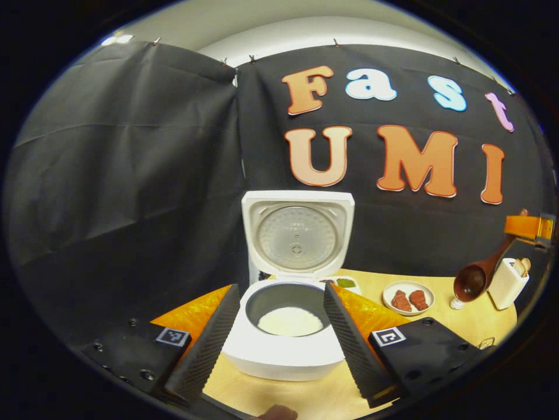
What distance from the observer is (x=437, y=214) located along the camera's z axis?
1.868 ft

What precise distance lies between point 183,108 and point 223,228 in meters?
0.732

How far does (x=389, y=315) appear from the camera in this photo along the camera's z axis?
0.083 metres

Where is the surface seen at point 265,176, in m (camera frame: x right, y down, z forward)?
(-0.081, -0.216, 1.040)

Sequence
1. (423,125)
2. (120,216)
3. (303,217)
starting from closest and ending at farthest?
(303,217)
(120,216)
(423,125)

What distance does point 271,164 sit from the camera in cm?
100.2

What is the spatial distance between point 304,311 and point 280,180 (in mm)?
747

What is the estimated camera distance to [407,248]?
26.09 inches

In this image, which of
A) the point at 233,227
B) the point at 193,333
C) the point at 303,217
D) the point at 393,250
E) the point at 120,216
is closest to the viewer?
the point at 193,333

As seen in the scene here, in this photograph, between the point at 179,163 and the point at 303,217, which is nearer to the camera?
the point at 303,217

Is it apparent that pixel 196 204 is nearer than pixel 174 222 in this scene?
No

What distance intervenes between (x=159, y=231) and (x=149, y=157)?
323 millimetres

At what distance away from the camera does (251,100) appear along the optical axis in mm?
965

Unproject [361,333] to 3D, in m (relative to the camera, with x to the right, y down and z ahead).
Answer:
(0.043, 0.073, 0.070)

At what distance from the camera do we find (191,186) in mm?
755

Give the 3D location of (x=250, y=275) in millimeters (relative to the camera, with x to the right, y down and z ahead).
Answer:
(-208, 519, 1230)

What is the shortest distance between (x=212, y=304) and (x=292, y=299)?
15.98 inches

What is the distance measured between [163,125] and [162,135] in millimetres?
54

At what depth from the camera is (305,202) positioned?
1.208 feet

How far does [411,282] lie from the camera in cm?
51.0

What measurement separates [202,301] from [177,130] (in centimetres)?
80.6

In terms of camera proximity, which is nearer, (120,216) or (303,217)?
(303,217)

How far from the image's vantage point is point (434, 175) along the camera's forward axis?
1.786 feet
